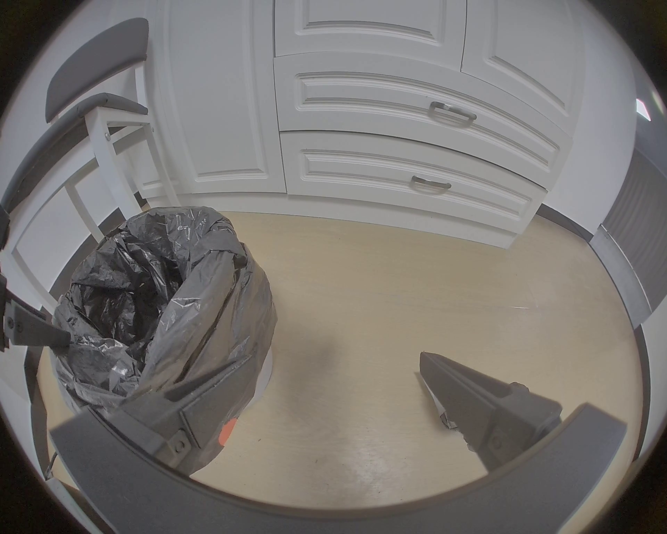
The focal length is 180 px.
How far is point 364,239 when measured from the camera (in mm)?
508

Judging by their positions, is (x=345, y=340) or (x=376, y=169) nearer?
(x=345, y=340)

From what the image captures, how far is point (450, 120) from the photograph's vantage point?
0.933 ft

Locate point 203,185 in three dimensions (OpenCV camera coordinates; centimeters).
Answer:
(-45.9, -28.9, 51.5)

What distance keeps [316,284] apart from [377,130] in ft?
1.245

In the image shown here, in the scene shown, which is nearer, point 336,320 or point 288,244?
point 336,320

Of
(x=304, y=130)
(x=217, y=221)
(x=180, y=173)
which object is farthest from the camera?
(x=180, y=173)

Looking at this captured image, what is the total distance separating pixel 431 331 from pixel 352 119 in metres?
0.487

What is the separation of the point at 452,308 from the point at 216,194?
79.9 centimetres

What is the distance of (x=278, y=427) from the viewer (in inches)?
8.44

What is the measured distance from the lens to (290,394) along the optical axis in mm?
252

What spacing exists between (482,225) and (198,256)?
0.686 m

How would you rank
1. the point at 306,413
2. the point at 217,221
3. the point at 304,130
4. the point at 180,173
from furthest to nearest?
1. the point at 180,173
2. the point at 304,130
3. the point at 306,413
4. the point at 217,221

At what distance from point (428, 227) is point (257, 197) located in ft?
1.830

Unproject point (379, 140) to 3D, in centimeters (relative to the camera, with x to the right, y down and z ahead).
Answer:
(10.8, -29.6, 36.3)

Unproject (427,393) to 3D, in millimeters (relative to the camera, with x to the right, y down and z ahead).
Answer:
(160, 215, 247)

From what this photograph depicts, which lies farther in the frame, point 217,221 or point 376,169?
point 376,169

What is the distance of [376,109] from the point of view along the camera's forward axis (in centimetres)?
30.9

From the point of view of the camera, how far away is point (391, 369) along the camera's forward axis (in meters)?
0.280

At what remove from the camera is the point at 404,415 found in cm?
22.7

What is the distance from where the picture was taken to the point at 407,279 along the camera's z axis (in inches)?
16.27

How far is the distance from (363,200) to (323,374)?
0.440 metres

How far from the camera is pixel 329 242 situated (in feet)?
1.632
